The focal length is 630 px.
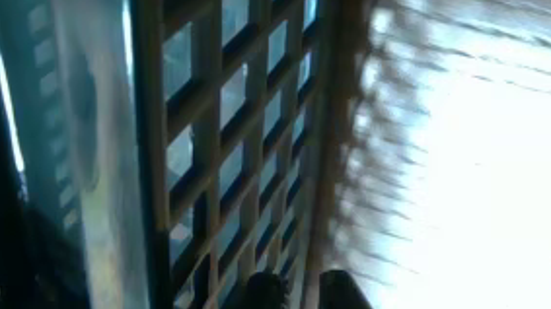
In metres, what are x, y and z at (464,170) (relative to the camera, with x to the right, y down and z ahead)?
(0.042, 0.003, 0.139)

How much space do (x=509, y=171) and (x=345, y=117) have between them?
3.8 centimetres

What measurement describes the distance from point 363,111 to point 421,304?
0.057 metres

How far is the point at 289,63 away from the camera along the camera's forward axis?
4.61 inches

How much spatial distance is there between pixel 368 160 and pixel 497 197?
3.0 centimetres

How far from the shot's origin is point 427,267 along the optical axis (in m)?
0.160

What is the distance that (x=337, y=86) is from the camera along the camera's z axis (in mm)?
142

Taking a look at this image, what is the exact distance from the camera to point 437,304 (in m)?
0.165

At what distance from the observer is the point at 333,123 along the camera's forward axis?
0.485 feet

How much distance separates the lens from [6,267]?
0.691ft

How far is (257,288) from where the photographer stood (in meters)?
0.091

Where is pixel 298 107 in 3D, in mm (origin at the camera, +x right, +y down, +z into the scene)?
(5, -10, 129)

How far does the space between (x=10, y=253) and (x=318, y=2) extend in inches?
5.67

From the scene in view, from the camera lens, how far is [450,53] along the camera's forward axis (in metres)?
0.126

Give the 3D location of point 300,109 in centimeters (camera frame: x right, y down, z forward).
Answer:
(0.5, -0.9, 13.0)

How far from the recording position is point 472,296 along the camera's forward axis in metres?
0.158
